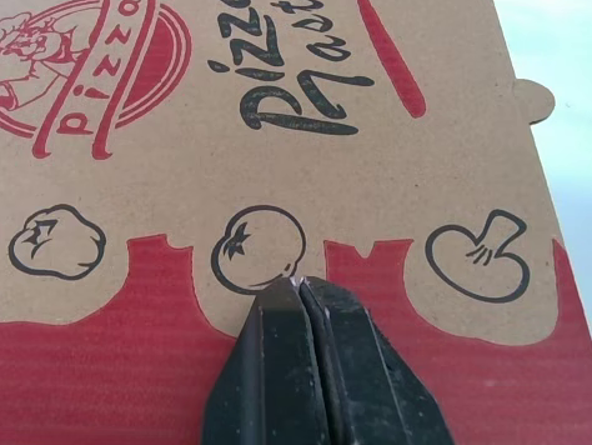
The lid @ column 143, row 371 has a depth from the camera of 9.2 cm.
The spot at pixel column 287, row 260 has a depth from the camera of 10.7 cm.
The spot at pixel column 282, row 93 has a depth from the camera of 13.8 cm.
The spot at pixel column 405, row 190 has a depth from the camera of 11.9 cm.
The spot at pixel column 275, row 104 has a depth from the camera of 13.6 cm.
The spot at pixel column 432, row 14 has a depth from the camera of 16.0 cm.
